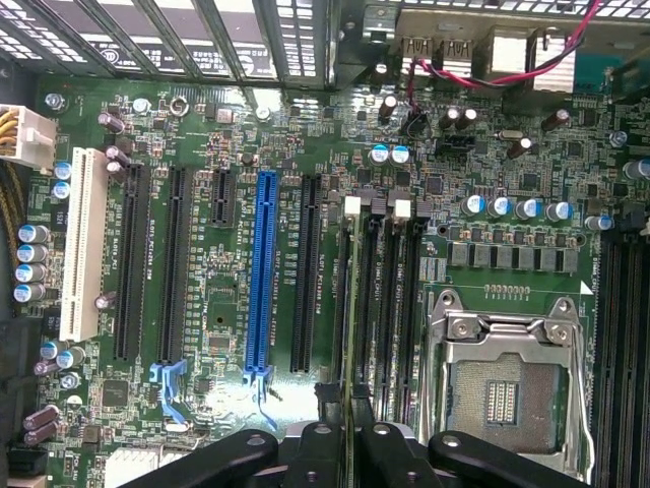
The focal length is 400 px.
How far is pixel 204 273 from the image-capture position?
18.8 centimetres

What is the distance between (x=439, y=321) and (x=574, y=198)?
0.289 feet

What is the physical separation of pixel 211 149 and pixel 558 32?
0.513ft

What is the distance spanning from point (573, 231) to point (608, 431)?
9.6 cm

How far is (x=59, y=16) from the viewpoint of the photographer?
0.469 ft

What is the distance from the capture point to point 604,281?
0.19 meters

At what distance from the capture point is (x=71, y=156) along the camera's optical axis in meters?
0.19

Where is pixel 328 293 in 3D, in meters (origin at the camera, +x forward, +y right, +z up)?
(0.188, 0.002, -0.021)

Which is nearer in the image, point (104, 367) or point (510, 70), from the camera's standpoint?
point (510, 70)

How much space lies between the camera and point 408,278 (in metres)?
0.19

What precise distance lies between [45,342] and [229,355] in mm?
84

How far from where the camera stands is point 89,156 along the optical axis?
17.6cm

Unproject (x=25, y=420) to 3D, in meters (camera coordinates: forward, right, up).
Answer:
(0.176, -0.133, -0.076)

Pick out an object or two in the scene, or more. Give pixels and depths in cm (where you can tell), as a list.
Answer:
- cpu socket (503, 391): 18.5 cm
- white latch (351, 206): 17.2 cm
- ram (349, 304)

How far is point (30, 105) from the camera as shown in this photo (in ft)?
0.62

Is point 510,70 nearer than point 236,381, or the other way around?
point 510,70

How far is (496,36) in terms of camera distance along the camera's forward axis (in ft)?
0.53

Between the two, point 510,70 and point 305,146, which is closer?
point 510,70
